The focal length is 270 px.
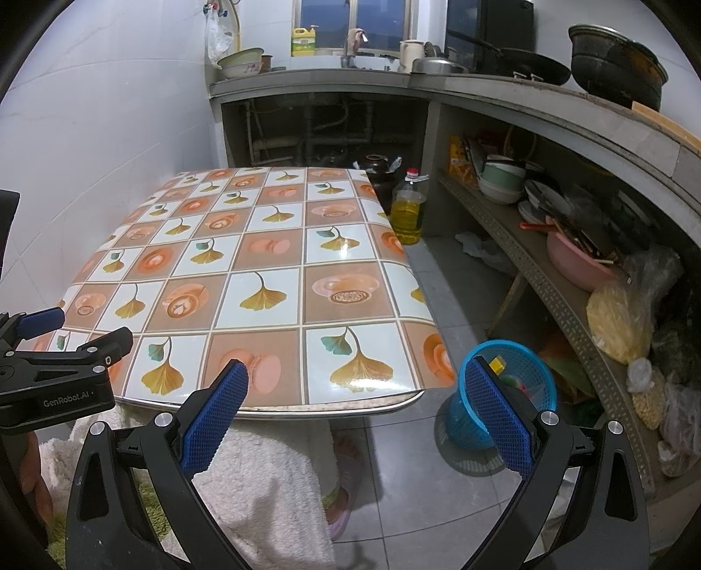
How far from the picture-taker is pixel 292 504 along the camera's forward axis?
7.53 inches

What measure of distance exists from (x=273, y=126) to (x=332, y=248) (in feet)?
4.898

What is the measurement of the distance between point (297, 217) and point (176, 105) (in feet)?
2.507

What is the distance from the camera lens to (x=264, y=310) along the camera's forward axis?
26.9cm

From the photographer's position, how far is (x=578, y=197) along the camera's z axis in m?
0.569

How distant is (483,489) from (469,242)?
40.45 inches

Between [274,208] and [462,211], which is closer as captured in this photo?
[274,208]

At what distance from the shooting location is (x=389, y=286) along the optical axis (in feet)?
0.998

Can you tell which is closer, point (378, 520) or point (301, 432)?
point (301, 432)

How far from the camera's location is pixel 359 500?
18.67 inches

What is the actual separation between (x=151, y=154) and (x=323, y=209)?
2.000 ft

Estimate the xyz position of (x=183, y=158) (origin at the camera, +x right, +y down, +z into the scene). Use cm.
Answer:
(-63.5, -47.2, 74.9)

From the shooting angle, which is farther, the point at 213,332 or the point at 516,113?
the point at 516,113

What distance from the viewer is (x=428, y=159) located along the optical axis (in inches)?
40.84

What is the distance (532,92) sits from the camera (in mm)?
350

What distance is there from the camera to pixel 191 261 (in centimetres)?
32.9

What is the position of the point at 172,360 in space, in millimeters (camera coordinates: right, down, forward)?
(-181, 70, 212)
